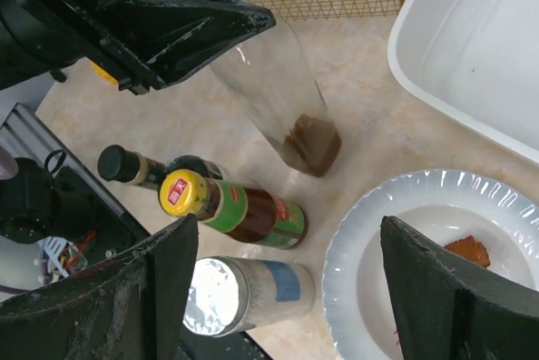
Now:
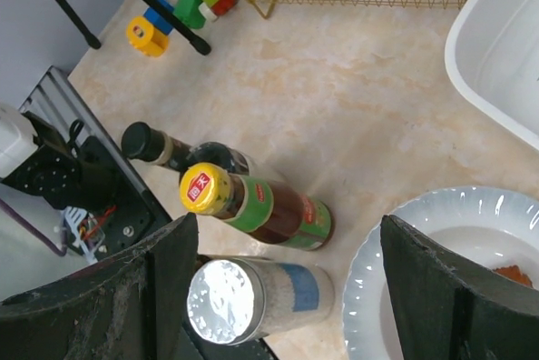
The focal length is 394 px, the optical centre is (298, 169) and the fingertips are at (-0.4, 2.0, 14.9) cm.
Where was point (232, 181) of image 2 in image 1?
[208, 184]
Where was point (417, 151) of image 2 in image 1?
[376, 145]
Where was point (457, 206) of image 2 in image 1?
[415, 190]
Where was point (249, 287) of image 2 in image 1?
[232, 280]
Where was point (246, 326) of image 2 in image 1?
[232, 317]
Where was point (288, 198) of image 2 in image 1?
[261, 199]
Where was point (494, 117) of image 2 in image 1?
[438, 108]
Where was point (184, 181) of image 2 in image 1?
[163, 188]
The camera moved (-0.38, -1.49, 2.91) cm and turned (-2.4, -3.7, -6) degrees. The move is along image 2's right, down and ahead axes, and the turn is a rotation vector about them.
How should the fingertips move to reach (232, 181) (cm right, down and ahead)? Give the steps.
In image 1: (208, 184)
Lens distortion: small
Corrected for the turn = (208, 184) rotated by (2.4, 3.7, 6) degrees = (234, 159)
Parallax in y = 159 - 181 = -22 px
Pixels from centre = 159 - 169 = -10 px
Depth = (focal length * move down - pixels from centre * move ahead) / parallax = (394 * (-1.49) - (-10) * 2.91) / (-22) = (-587.06 - (-29.1)) / (-22) = -557.96 / (-22) = 25.4 cm
Right of the camera = (x - centre x) * depth / focal length = (232 - 298) * 25.4 / 394 = -4.3 cm
Down from the camera = (y - centre y) * depth / focal length = (181 - 169) * 25.4 / 394 = 0.8 cm
From the fingertips = (right, down, depth) - fingertips = (-4.3, 0.8, 25.4) - (-0.4, 2.0, 14.9) = (-3.9, -1.2, 10.5) cm
Is that point where the fingertips would close? no
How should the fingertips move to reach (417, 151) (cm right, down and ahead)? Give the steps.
In image 1: (376, 145)
Lens distortion: small
Corrected for the turn = (376, 145) rotated by (2.4, 3.7, 6) degrees = (406, 138)
Parallax in y = 138 - 151 = -13 px
Pixels from centre = 138 - 169 = -31 px
Depth = (focal length * move down - pixels from centre * move ahead) / parallax = (394 * (-1.49) - (-31) * 2.91) / (-13) = (-587.06 - (-90.21)) / (-13) = -496.85 / (-13) = 38.2 cm
Right of the camera = (x - centre x) * depth / focal length = (417 - 298) * 38.2 / 394 = 11.5 cm
Down from the camera = (y - centre y) * depth / focal length = (151 - 169) * 38.2 / 394 = -1.7 cm
From the fingertips = (right, down, depth) - fingertips = (11.5, -1.7, 38.2) - (-0.4, 2.0, 14.9) = (11.9, -3.7, 23.3) cm
Is that point where the fingertips would close? no
